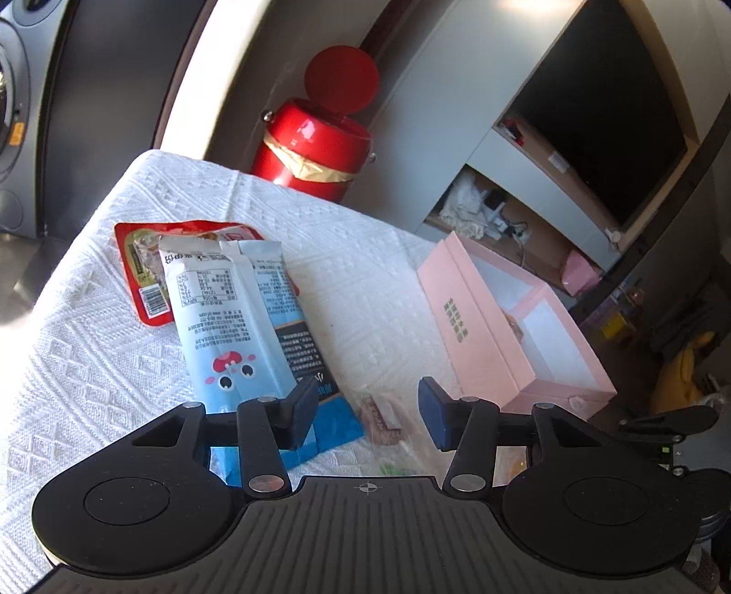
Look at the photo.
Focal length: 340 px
Operator: Camera-to-red packet at (x=137, y=261) range? Answer in a sentence.
Robot: It's about 18.5 cm away.
Operator: Compute the depth of the long blue packet at (x=247, y=320) in camera coordinates. Answer in a sentence.
Robot: I'd say 18.4 cm.
Operator: The spot at (x=590, y=548) or the spot at (x=74, y=247): which one is nearer the camera? Answer in a sentence.
Robot: The spot at (x=590, y=548) is in front.
Operator: Which is at a greater distance from the camera, the spot at (x=373, y=211) or the spot at (x=447, y=11)? Tell me briefly.
Robot: Probably the spot at (x=373, y=211).
Operator: Judging by depth only, is the spot at (x=596, y=329) nearer to the viewer than the spot at (x=599, y=463)?
Robot: No.
Operator: how far apart the red packet at (x=137, y=261) and the spot at (x=74, y=247)
Tell me briefly.
Robot: Straight line: 5.8 cm.
Operator: In this picture, how far from the camera is the spot at (x=516, y=187)? Tell me briefly.
Robot: About 150.1 cm.
Operator: For the log: distance between the spot at (x=599, y=463) and the long blue packet at (x=247, y=320)? Tell me briefly.
Robot: About 17.6 cm, straight-line.
